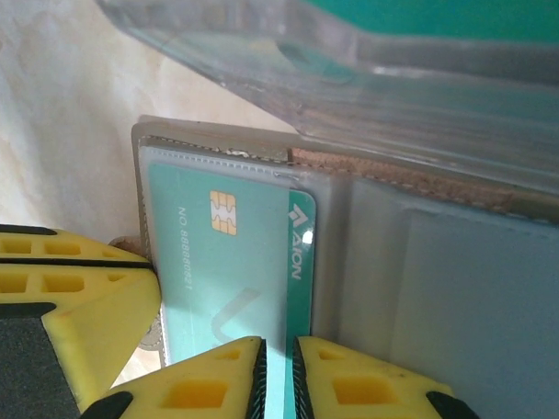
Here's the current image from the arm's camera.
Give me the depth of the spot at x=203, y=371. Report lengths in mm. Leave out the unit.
71
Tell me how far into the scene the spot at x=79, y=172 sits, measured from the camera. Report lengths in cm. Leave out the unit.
14.3
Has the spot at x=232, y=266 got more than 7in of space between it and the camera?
No
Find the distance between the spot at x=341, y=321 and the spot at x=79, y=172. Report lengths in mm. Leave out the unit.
119
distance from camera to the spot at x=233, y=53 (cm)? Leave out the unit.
8.5
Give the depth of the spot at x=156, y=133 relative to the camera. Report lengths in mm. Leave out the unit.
109
